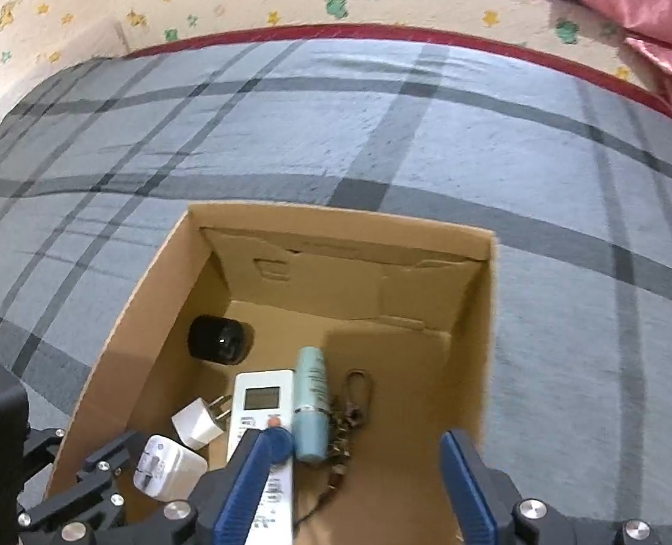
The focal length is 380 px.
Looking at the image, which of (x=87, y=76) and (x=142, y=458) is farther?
(x=87, y=76)

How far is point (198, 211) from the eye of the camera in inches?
10.39

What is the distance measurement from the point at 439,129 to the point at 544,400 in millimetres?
391

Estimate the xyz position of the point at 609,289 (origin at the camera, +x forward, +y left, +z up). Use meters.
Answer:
(0.310, -0.276, -0.005)

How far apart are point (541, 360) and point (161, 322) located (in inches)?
11.59

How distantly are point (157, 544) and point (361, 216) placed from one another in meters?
0.202

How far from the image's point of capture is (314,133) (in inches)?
20.14

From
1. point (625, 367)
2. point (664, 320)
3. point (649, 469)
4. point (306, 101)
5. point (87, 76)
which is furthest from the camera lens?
point (87, 76)

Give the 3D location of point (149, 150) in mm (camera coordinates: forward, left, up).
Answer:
(557, 310, 217)

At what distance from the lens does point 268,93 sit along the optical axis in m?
0.613

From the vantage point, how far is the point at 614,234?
1.170 feet

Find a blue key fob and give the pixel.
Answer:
[277,441]

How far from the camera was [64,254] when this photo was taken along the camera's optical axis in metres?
0.423

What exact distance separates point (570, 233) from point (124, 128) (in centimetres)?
77.5

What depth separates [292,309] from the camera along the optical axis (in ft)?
1.068

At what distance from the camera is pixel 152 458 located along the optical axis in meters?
0.205

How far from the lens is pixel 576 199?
39.6cm

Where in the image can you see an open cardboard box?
(478,344)

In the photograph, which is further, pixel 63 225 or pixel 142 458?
pixel 63 225
